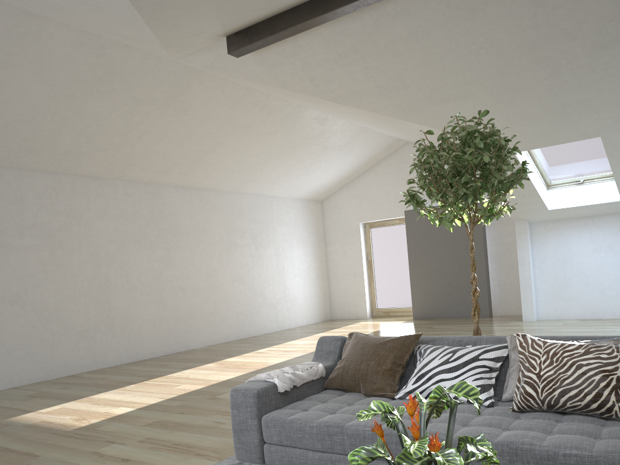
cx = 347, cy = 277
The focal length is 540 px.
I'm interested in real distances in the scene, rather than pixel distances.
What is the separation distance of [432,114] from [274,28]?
222 centimetres

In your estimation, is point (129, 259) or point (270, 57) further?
point (129, 259)

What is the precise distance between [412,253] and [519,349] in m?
8.50

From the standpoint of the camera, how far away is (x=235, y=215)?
10165mm

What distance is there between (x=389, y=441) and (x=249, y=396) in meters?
0.83

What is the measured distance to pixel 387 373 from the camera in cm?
295

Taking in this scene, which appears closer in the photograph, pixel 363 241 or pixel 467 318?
pixel 467 318

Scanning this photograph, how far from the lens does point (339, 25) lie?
5.36 meters

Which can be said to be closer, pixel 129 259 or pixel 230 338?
pixel 129 259

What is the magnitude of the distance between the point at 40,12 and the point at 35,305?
3.78 meters

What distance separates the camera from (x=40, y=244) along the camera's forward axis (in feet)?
23.3

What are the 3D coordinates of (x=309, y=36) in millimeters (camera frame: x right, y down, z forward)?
(-393, -2487, 5545)

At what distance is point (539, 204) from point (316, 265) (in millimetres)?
5348

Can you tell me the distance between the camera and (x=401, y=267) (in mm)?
11727

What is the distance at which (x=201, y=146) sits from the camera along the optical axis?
820cm

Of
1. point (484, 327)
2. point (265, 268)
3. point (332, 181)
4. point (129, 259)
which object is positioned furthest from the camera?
point (332, 181)

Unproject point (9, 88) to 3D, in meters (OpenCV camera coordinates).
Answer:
(-3.52, -1.98, 5.62)

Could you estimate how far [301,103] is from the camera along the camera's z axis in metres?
7.98

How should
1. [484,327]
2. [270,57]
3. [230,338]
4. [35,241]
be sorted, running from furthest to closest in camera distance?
1. [230,338]
2. [484,327]
3. [35,241]
4. [270,57]

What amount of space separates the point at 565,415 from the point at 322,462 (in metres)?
1.12

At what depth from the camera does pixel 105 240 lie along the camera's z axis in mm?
7895

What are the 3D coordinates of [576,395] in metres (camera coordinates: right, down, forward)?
(0.96, 0.50, 2.25)

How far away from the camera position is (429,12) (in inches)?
199
